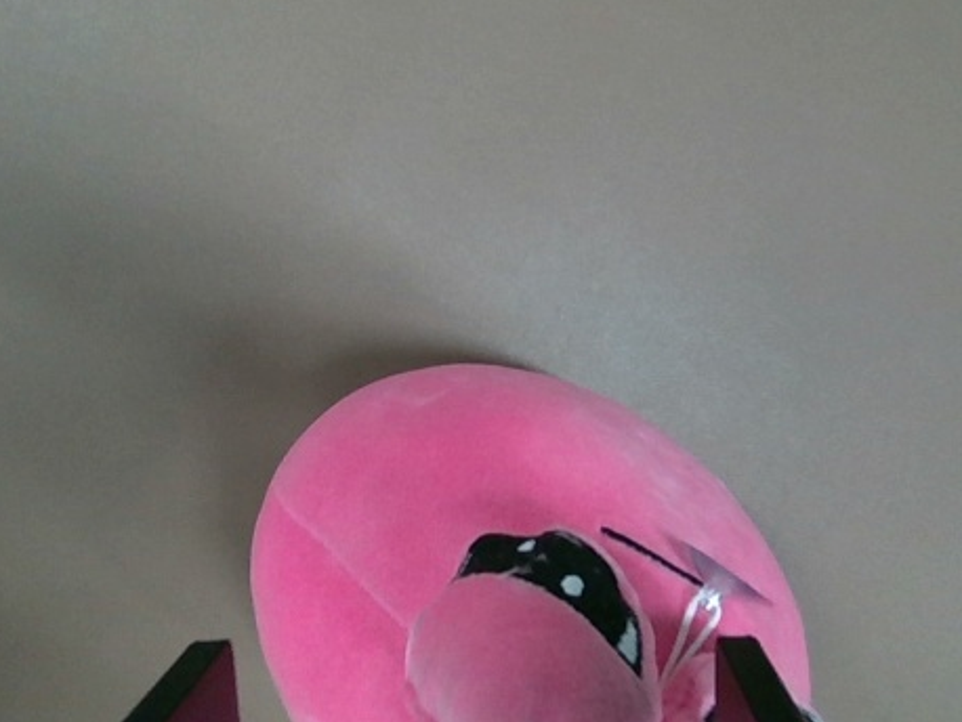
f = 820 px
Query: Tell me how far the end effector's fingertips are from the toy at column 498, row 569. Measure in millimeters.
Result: 17 mm
